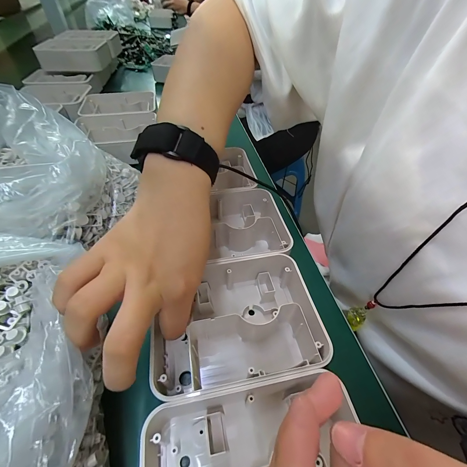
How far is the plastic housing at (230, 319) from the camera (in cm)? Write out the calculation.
Edges: (149, 382), (331, 342)
Physical size ≈ 16.1 cm
Size in pixels = √((331 - 149)² + (382 - 342)²) = 186 px
Focal length ≈ 250 px
Depth = focal length · physical size / size in pixels = 250 · 16.1 / 186 = 21.6 cm
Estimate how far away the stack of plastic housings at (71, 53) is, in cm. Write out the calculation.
Edges: (33, 51), (121, 51)
Physical size ≈ 20.7 cm
Size in pixels = 121 - 33 = 88 px
Depth = focal length · physical size / size in pixels = 250 · 20.7 / 88 = 58.8 cm
